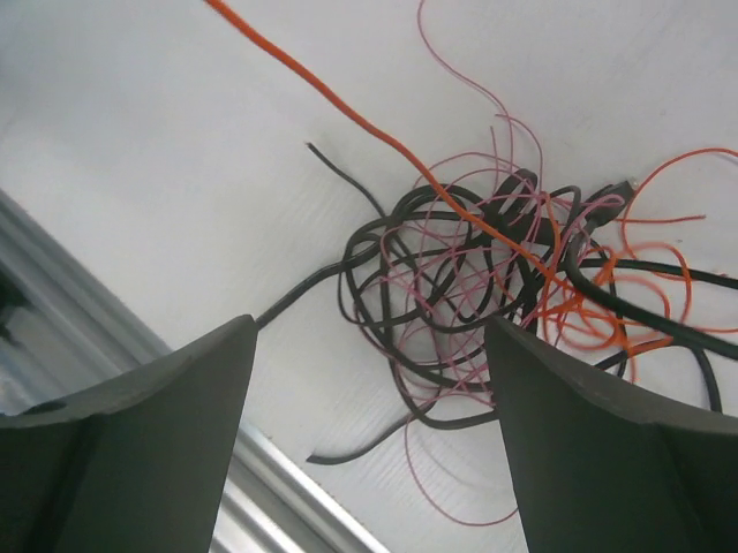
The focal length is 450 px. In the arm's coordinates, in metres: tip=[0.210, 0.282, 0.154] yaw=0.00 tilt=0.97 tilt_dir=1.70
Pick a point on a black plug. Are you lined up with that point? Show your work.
Black plug: pixel (603, 213)
Where the gripper would land if lowered straight down: (410, 325)
Gap right in the image: about 0.114 m
Gap up in the image: about 0.065 m
Image right, in the arm's axes = (cos(yaw), sin(yaw)) = (cos(0.00), sin(0.00)) = (1.000, 0.000)
Image up, in the arm's axes = (-sin(yaw), cos(yaw)) = (0.000, 1.000)
Move = gap right * image right + gap up * image up = 0.114 * (1.000, 0.000) + 0.065 * (0.000, 1.000) = (0.114, 0.065) m
Target = tip + move = (0.210, 0.282) + (0.114, 0.065) = (0.324, 0.347) m
Length of the move = sqrt(0.114^2 + 0.065^2) = 0.131 m
Lined up (within 0.02 m)? 0.131 >= 0.02, so no
